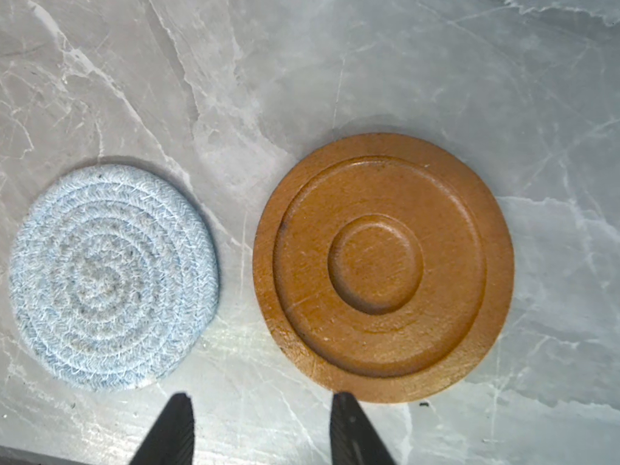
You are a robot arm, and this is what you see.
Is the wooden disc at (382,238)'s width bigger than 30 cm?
no
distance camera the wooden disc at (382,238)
The camera is 18.5 cm from the wooden disc at (382,238).
